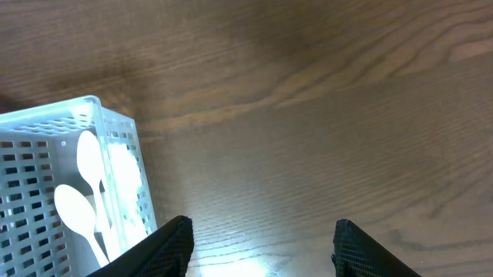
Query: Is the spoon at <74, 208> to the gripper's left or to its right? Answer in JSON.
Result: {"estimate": "left"}
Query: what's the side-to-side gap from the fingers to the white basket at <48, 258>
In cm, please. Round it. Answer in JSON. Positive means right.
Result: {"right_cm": -23}
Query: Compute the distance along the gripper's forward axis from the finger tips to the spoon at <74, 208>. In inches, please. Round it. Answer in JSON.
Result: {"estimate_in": 7}
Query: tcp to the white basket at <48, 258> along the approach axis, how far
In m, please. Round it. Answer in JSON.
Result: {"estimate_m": 0.13}
